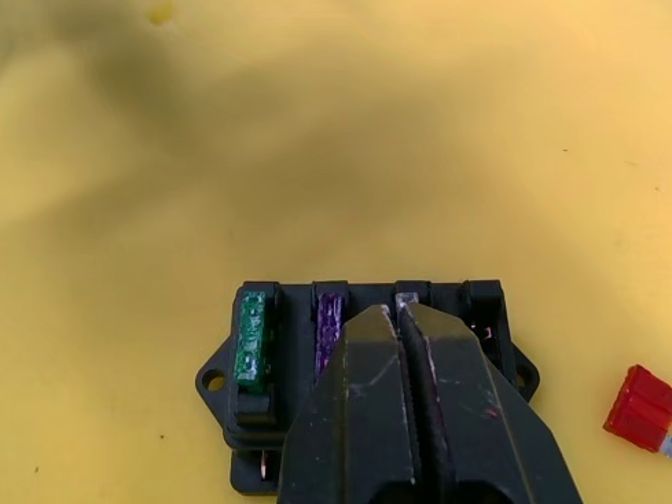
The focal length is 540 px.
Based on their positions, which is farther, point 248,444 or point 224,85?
point 224,85

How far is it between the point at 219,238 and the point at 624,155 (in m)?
0.131

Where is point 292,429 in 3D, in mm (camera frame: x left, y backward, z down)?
(5, -65, 22)

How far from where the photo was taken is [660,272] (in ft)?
0.500

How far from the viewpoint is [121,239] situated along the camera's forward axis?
0.162 m

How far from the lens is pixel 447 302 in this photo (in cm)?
13.6

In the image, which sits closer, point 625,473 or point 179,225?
point 625,473

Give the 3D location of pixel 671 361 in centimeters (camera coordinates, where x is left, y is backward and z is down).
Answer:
(-8.8, -13.8, 2.9)

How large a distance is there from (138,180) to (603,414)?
0.149 metres

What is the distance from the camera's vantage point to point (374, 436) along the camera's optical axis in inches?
2.38

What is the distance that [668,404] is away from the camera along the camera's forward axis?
129 millimetres

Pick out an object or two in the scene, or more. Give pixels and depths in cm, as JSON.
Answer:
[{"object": "red fuse", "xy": [649, 409], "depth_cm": 12.9}, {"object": "box", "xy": [286, 364], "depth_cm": 12.8}]

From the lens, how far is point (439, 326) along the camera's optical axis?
80mm

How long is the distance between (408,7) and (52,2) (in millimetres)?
137

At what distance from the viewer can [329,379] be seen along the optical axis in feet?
0.235

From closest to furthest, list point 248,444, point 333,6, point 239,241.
point 248,444
point 239,241
point 333,6

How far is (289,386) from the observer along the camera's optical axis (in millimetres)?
125
